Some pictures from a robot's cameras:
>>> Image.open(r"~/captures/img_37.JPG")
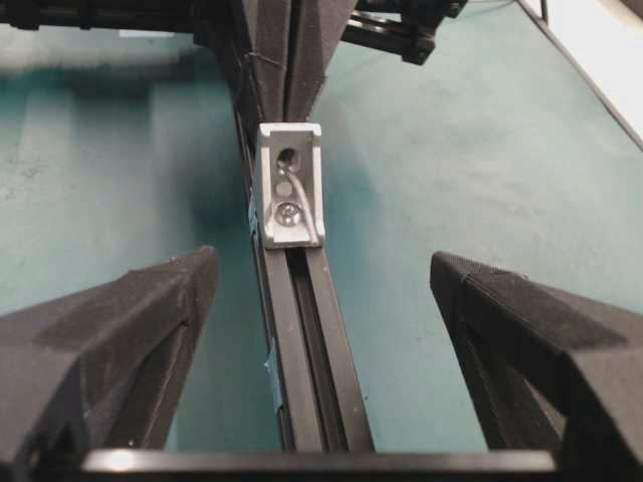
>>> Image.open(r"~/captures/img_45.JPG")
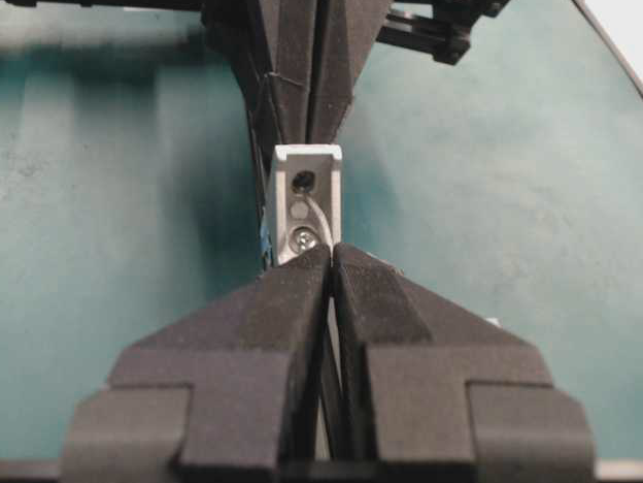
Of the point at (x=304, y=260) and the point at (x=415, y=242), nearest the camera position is the point at (x=304, y=260).
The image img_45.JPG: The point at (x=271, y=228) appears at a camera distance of 8 inches.
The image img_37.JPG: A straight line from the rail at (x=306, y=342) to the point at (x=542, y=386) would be 3 inches long.
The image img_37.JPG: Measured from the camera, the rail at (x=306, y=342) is 7 inches away.
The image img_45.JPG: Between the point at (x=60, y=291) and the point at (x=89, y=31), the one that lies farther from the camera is the point at (x=89, y=31).
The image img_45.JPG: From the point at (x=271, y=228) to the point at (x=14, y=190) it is 4 inches.
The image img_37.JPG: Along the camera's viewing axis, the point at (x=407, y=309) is 9 inches out.
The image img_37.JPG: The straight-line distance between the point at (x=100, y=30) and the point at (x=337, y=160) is 6 inches.
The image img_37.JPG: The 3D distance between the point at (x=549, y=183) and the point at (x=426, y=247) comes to 3 inches.
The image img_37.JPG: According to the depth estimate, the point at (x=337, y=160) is 11 inches from the camera.
